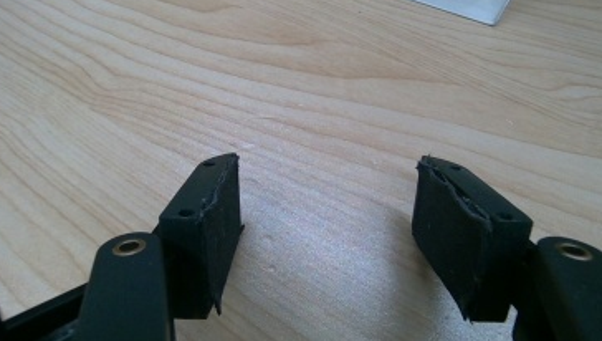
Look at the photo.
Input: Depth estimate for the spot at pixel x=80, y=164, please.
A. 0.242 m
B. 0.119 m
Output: B
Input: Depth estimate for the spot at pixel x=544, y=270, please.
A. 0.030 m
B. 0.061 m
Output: B
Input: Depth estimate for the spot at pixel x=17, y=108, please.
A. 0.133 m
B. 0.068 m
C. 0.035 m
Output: A
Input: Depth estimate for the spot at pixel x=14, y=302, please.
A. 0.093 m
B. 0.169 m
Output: A
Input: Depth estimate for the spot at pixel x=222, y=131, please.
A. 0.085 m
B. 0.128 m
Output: B
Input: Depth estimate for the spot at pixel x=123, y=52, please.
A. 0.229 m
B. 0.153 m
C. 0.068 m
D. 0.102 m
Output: B
